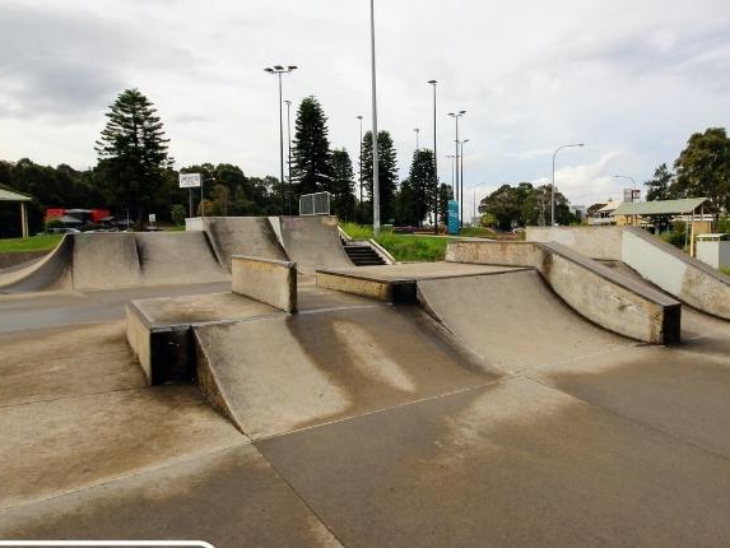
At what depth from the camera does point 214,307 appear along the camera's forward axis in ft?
22.1

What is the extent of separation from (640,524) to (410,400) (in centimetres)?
230

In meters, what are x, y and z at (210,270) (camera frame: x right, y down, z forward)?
(-4.71, -0.10, 15.20)

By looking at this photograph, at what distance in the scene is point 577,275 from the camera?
7872 mm

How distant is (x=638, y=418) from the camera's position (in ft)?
13.7

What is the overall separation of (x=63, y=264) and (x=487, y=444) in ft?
49.0

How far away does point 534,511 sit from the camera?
286 centimetres

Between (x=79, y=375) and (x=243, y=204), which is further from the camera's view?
(x=243, y=204)

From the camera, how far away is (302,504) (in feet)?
9.94

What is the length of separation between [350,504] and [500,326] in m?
4.37

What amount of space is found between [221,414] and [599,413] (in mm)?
3456

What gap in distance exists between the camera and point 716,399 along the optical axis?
458 cm

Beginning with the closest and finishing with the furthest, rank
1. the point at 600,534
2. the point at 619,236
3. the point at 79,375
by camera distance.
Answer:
the point at 600,534 → the point at 79,375 → the point at 619,236

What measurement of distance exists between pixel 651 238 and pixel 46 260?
1659 cm

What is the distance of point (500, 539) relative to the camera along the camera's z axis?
2.63 meters

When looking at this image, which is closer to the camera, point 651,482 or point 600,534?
point 600,534

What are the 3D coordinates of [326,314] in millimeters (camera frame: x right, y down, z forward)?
(-473, 516, 6261)

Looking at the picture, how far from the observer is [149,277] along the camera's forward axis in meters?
14.5

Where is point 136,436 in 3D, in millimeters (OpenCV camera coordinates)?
(-1843, 1322, 4083)

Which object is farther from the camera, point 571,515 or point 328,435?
point 328,435

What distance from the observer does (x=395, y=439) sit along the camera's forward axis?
12.8 feet

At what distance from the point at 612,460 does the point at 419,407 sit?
5.55 feet

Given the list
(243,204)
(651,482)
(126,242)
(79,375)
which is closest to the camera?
(651,482)
